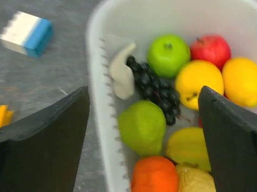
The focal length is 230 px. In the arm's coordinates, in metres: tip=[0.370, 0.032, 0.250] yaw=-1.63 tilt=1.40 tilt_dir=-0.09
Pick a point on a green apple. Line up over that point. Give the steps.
Green apple: at (166, 54)
Where the gripper would land: (117, 150)
Offset right in the image ≈ 0.067 m
Offset up in the image ≈ 0.140 m
Image right, in the arm's axes = (cos(yaw), sin(yaw)) = (cos(-1.63), sin(-1.63)) = (-0.059, -0.998)
Image up, in the arm's axes = (-sin(yaw), cos(yaw)) = (0.998, -0.059)
Move = offset right × image right + offset up × image up = 0.067 × (-0.059, -0.998) + 0.140 × (0.998, -0.059) = (0.136, -0.075) m
Goal = tip + move = (0.370, 0.032) + (0.136, -0.075) = (0.506, -0.043) m
Distance to move = √(0.136² + (-0.075)²) = 0.155 m
Lined up already (within 0.02 m)? 0.155 ≥ 0.02, so no
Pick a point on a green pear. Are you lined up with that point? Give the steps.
Green pear: at (142, 127)
Where the gripper would land: (117, 150)
Offset right in the image ≈ 0.029 m
Offset up in the image ≈ 0.023 m
Image right, in the arm's axes = (cos(yaw), sin(yaw)) = (cos(-1.63), sin(-1.63)) = (-0.059, -0.998)
Image up, in the arm's axes = (-sin(yaw), cos(yaw)) = (0.998, -0.059)
Move = offset right × image right + offset up × image up = 0.029 × (-0.059, -0.998) + 0.023 × (0.998, -0.059) = (0.021, -0.030) m
Goal = tip + move = (0.370, 0.032) + (0.021, -0.030) = (0.391, 0.002) m
Distance to move = √(0.021² + (-0.030)²) = 0.037 m
Lined up (within 0.02 m)? 0.037 ≥ 0.02, so no
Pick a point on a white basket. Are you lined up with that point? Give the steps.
White basket: at (100, 58)
Where the gripper would land: (117, 150)
Offset right in the image ≈ -0.035 m
Offset up in the image ≈ 0.075 m
Image right, in the arm's axes = (cos(yaw), sin(yaw)) = (cos(-1.63), sin(-1.63)) = (-0.059, -0.998)
Image up, in the arm's axes = (-sin(yaw), cos(yaw)) = (0.998, -0.059)
Move = offset right × image right + offset up × image up = -0.035 × (-0.059, -0.998) + 0.075 × (0.998, -0.059) = (0.077, 0.031) m
Goal = tip + move = (0.370, 0.032) + (0.077, 0.031) = (0.447, 0.063) m
Distance to move = √(0.077² + 0.031²) = 0.083 m
Lined up (within 0.02 m)? 0.083 ≥ 0.02, so no
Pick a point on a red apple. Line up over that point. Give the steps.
Red apple: at (211, 50)
Where the gripper would land: (117, 150)
Offset right in the image ≈ 0.145 m
Offset up in the image ≈ 0.156 m
Image right, in the arm's axes = (cos(yaw), sin(yaw)) = (cos(-1.63), sin(-1.63)) = (-0.059, -0.998)
Image up, in the arm's axes = (-sin(yaw), cos(yaw)) = (0.998, -0.059)
Move = offset right × image right + offset up × image up = 0.145 × (-0.059, -0.998) + 0.156 × (0.998, -0.059) = (0.147, -0.154) m
Goal = tip + move = (0.370, 0.032) + (0.147, -0.154) = (0.517, -0.122) m
Distance to move = √(0.147² + (-0.154)²) = 0.213 m
Lined up already (within 0.02 m)? 0.213 ≥ 0.02, so no
